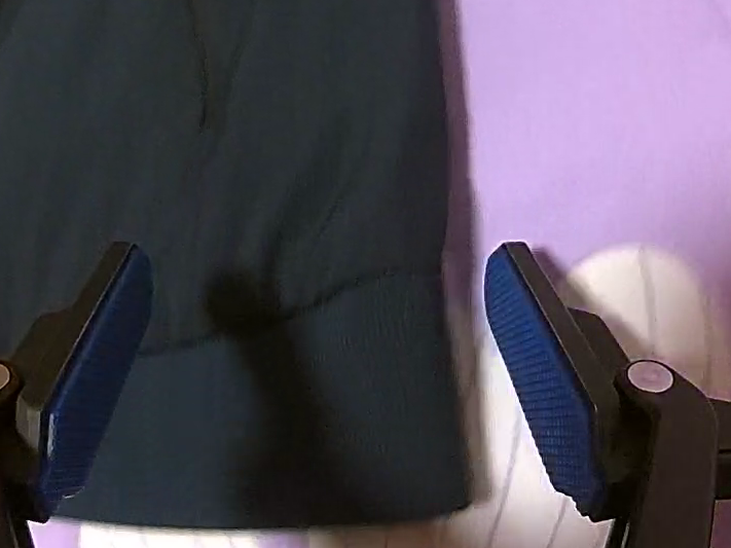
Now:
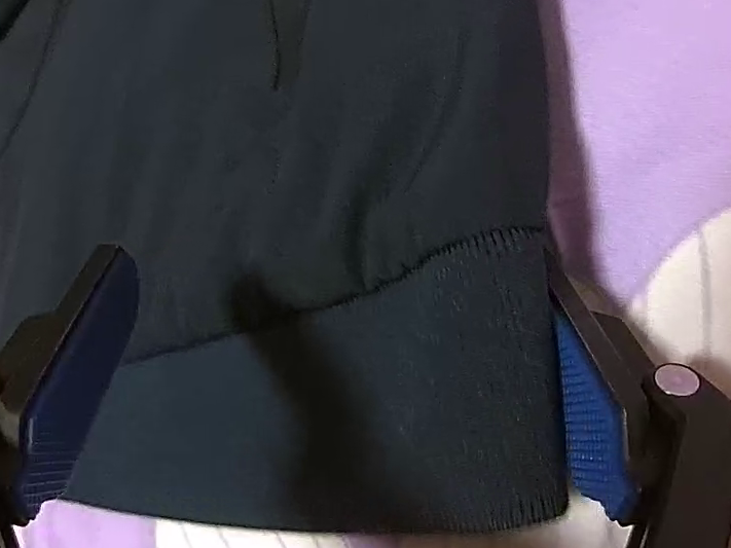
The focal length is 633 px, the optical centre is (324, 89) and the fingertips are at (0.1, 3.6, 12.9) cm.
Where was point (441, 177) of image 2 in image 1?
[348, 223]
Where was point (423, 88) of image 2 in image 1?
[337, 144]
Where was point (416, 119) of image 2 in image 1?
[328, 171]
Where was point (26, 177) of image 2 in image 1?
out of view
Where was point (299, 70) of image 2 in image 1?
[225, 117]
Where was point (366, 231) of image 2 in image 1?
[281, 268]
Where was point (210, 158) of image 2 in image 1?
[137, 194]
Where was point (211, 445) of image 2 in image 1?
[134, 455]
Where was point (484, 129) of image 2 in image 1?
[388, 182]
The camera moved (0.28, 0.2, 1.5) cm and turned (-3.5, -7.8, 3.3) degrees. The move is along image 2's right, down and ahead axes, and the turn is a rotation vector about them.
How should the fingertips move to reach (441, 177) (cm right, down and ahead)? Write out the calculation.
Same point in image 1: (348, 223)
Lens distortion: small
Without the rotation = (348, 223) rotated by (3.5, 7.8, -3.3) degrees = (441, 181)
Parallax in y = 181 - 177 = 4 px, too small to triangulate
Depth by eye ≈ 11.5 cm
Right of the camera = (x - centre x) * depth / focal length = (441 - 324) * 11.5 / 633 = 2.1 cm
Down from the camera = (y - centre y) * depth / focal length = (177 - 89) * 11.5 / 633 = 1.6 cm
Offset = (right, down, depth) - fingertips = (2.1, 1.6, 11.5) - (0.1, 3.6, 12.9) = (2.0, -2.0, -1.4) cm
Is that point where the fingertips would close? no
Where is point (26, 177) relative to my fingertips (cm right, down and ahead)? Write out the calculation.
Same point in image 1: out of view, so can't triangulate
Depth by eye ≈ 24.7 cm
Right of the camera ≈ -12.7 cm
Down from the camera ≈ 3.8 cm
Offset = (right, down, depth) - fingertips = (-12.7, 3.8, 24.7) - (0.1, 3.6, 12.9) = (-12.8, 0.2, 11.8) cm
Is that point where the fingertips would close? no
